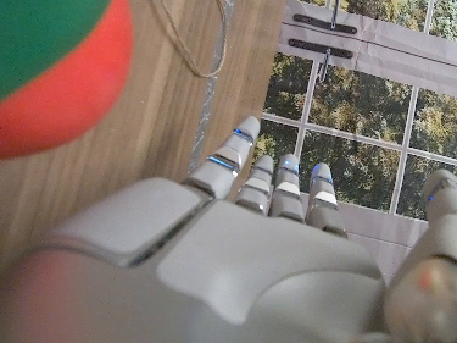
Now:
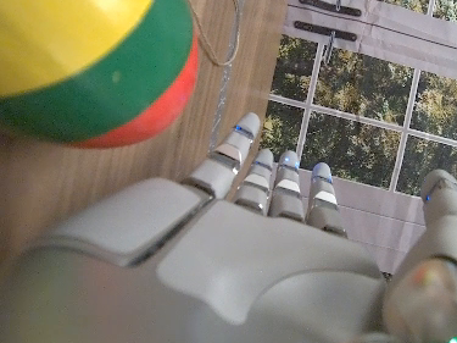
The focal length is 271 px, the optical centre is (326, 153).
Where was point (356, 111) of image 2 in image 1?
[353, 130]
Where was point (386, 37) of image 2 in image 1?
[383, 54]
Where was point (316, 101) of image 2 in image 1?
[311, 120]
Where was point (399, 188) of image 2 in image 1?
[399, 211]
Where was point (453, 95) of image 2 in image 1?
[453, 113]
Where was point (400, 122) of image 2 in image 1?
[399, 141]
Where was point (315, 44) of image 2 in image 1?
[309, 62]
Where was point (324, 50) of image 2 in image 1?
[319, 68]
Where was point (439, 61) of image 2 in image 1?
[437, 78]
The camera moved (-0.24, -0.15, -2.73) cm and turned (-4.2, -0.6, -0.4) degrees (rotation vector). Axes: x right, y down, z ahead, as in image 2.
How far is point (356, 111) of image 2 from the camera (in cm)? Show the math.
Match in image 1: (353, 130)
Lens distortion: small
With the camera's turn undone = (353, 130) rotated by (4.2, 0.6, 0.4) degrees = (356, 110)
Disparity in y = 110 - 111 = -1 px, too small to triangulate
Estimated depth ≈ 54.2 cm
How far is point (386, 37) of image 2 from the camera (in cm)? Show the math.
Match in image 1: (383, 54)
Lens distortion: small, but non-square pixels can throw off triangulation
Estimated depth ≈ 54.0 cm
